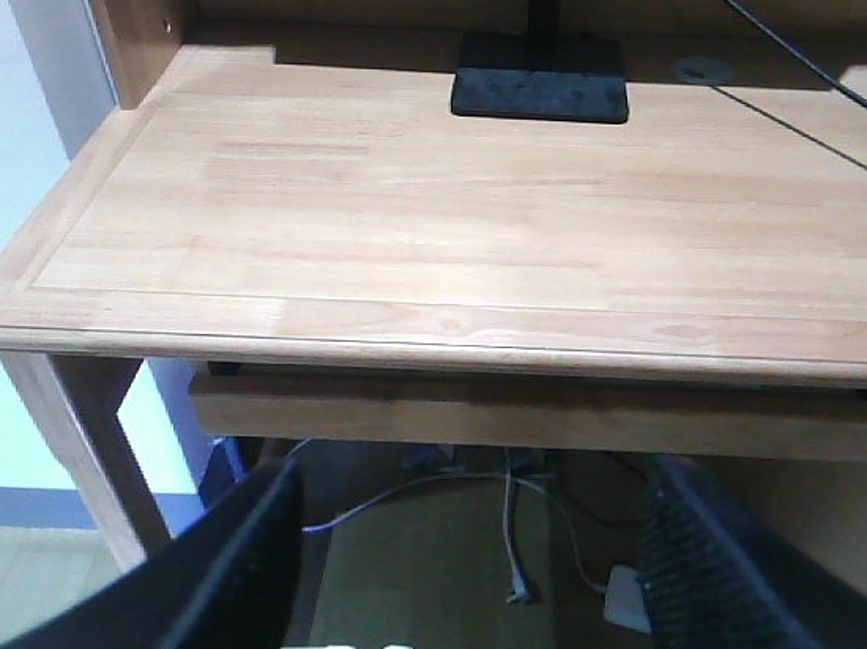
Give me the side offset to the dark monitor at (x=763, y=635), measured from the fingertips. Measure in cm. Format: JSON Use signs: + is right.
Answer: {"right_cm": 2.7}
